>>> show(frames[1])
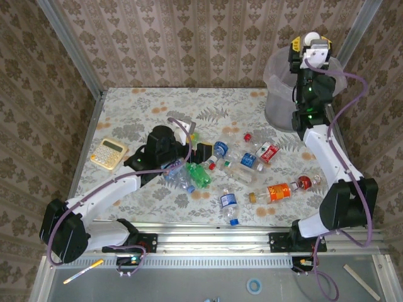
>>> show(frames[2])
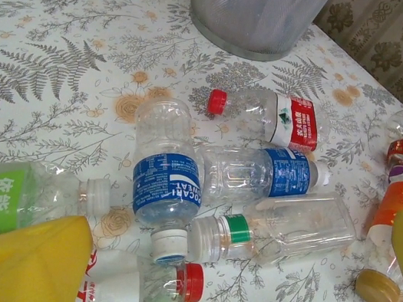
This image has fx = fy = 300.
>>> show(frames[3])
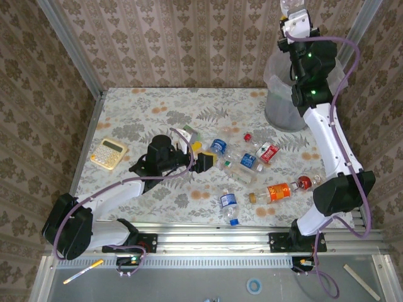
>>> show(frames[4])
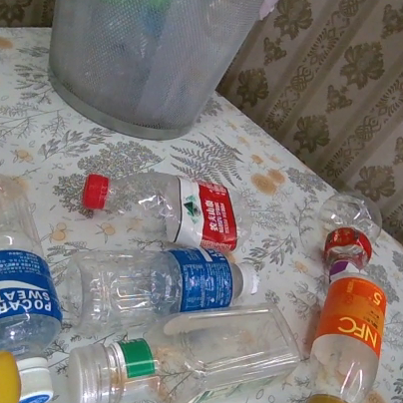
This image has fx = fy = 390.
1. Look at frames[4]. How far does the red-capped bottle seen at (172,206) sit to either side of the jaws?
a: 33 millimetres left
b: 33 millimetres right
a
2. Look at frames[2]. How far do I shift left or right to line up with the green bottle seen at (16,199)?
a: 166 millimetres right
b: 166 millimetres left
b
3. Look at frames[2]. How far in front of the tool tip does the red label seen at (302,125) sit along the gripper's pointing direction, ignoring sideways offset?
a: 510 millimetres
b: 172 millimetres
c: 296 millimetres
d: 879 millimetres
c
